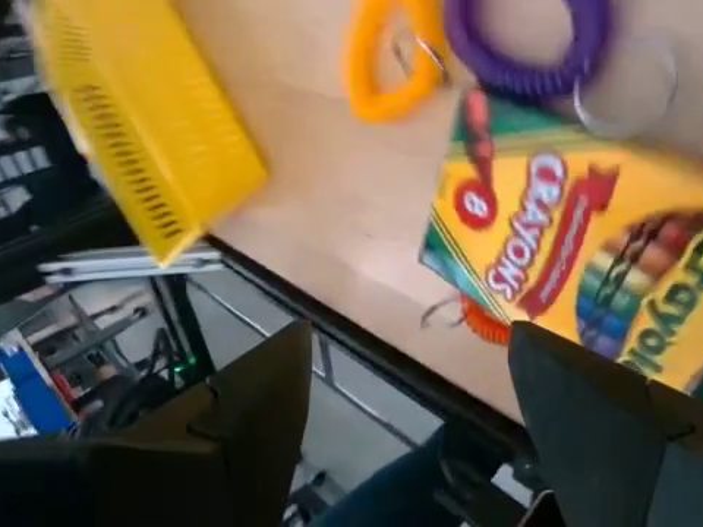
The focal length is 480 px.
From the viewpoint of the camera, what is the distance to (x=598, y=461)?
7.1cm

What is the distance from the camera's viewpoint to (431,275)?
227mm

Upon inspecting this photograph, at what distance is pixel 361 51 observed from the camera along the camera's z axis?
184 mm

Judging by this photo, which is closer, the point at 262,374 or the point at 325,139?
the point at 262,374

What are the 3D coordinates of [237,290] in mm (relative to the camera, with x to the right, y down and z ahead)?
(-97, 23, 413)

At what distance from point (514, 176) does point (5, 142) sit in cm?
180.6

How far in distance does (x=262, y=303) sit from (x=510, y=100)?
11.09 inches

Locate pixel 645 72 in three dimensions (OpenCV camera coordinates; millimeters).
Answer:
(79, -52, 124)

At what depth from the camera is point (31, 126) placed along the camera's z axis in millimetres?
1550

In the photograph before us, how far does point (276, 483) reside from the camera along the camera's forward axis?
0.264ft

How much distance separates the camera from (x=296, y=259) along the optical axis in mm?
315

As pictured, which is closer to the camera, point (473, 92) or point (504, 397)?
point (473, 92)

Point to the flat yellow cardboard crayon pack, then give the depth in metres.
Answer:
[608,264], 0.132 metres

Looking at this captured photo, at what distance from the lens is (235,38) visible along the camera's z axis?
0.813ft

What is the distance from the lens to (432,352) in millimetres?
256

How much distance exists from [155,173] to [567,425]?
12.60 inches

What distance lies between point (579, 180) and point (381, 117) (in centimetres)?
8.7

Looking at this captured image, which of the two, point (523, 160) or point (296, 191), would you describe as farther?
point (296, 191)
